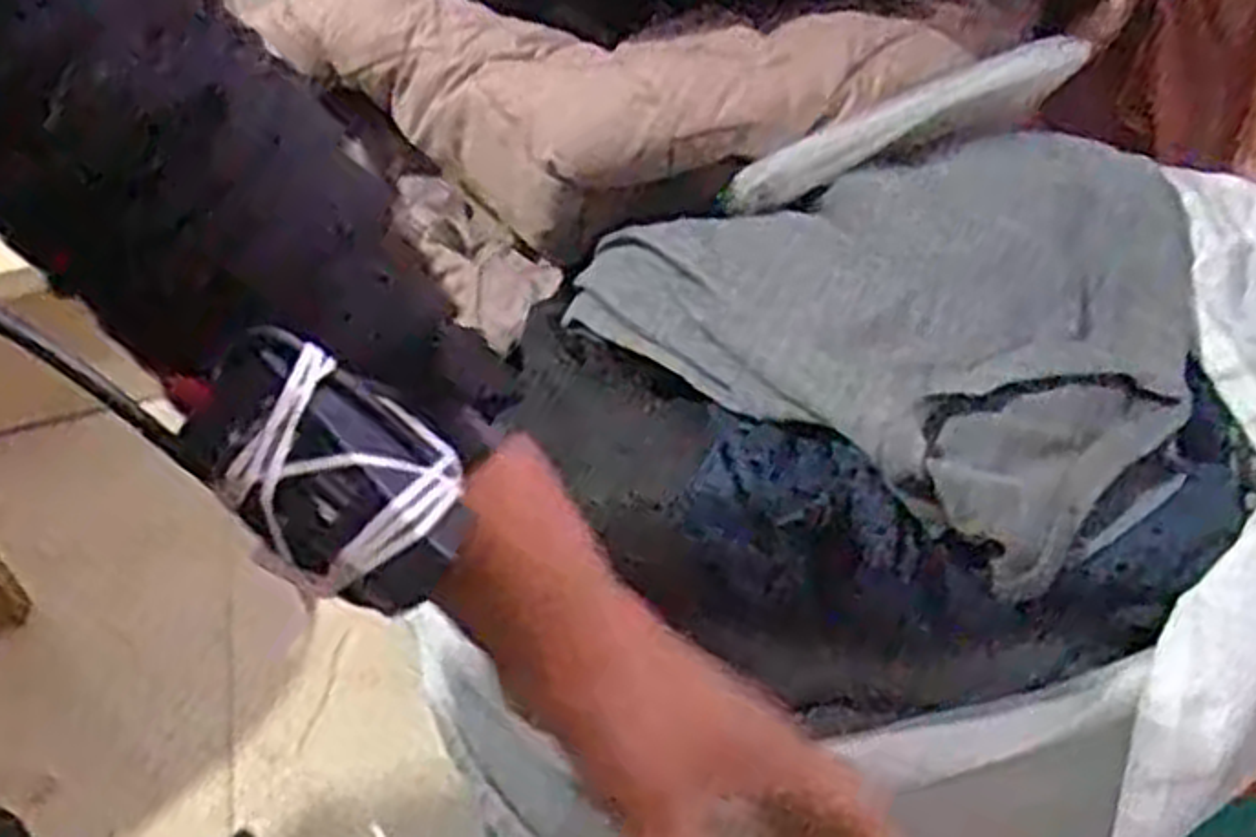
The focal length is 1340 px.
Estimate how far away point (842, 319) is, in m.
0.63
